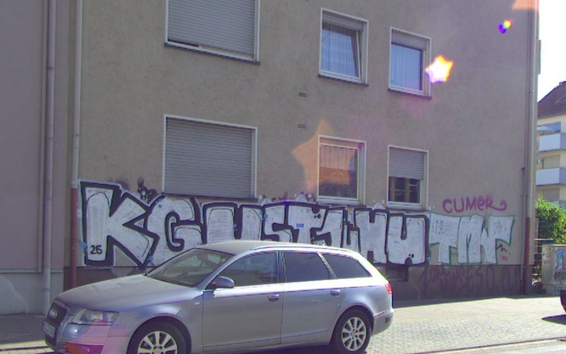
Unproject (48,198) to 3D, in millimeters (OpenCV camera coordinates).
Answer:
(-4015, 335, 9701)

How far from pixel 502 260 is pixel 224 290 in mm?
12176

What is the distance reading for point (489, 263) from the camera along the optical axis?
54.2 feet

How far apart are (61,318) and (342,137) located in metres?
9.03

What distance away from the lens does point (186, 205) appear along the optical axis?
11.3m

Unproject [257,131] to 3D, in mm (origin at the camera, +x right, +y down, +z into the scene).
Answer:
(-547, -904, 12407)

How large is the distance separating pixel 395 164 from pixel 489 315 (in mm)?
4362

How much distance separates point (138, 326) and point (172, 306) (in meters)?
0.42

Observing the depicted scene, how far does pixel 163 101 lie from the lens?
1122 cm

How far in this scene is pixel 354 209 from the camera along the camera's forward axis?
13791 mm

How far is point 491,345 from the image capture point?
345 inches

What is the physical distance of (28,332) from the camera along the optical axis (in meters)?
7.79

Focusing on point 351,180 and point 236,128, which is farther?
point 351,180

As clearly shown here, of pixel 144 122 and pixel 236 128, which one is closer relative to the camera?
pixel 144 122

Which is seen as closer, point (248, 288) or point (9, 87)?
point (248, 288)

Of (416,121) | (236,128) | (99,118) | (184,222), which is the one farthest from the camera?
(416,121)

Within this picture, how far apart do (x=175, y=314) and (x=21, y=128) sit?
16.8 ft

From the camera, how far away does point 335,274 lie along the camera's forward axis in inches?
308

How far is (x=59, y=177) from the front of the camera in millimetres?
9942

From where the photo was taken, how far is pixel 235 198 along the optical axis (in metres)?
12.0

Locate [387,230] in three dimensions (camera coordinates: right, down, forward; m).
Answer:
(2.51, 1.26, 14.33)

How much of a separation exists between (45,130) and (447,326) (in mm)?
7601

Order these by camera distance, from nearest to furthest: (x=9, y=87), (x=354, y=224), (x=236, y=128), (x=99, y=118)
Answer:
1. (x=9, y=87)
2. (x=99, y=118)
3. (x=236, y=128)
4. (x=354, y=224)
